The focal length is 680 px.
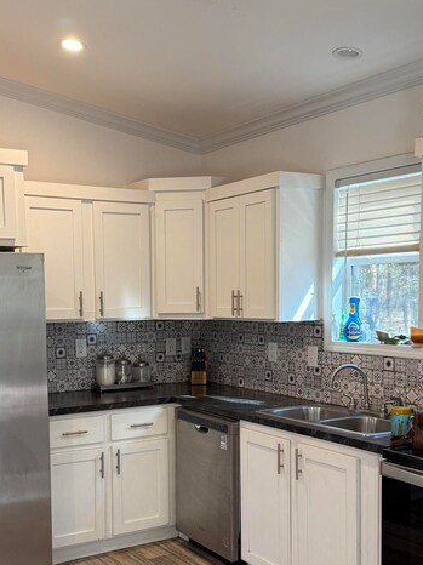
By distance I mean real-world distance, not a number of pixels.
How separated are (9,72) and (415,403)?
9.46ft

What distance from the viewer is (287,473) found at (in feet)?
10.6

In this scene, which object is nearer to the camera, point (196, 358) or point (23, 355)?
point (23, 355)

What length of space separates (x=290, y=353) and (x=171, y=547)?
54.2 inches

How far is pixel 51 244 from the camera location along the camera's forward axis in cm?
401

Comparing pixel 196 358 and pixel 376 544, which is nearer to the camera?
pixel 376 544

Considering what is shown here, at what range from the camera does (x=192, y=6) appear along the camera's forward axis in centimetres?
307

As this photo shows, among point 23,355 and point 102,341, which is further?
point 102,341

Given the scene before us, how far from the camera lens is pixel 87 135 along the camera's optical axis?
4.52 m

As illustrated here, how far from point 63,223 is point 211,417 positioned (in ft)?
4.72

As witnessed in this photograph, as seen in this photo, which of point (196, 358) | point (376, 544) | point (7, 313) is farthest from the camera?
point (196, 358)

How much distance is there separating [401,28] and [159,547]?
305cm

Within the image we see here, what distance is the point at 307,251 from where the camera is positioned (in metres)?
3.88

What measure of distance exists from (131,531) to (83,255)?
168 cm

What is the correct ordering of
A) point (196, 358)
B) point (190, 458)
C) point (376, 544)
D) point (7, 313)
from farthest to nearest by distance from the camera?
1. point (196, 358)
2. point (190, 458)
3. point (7, 313)
4. point (376, 544)

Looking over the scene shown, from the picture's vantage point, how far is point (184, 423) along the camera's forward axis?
3.96m

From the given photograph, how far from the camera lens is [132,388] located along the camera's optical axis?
4339 mm

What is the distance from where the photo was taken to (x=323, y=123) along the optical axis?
398 cm

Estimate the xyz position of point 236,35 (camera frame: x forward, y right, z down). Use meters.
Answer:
(3.32, 0.11, -1.14)

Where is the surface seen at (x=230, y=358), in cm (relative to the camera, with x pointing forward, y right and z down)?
(464, 13, 52)

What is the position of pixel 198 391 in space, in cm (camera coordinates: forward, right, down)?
(434, -9, 70)

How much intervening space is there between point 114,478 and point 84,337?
970mm

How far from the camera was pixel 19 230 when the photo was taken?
12.1 ft
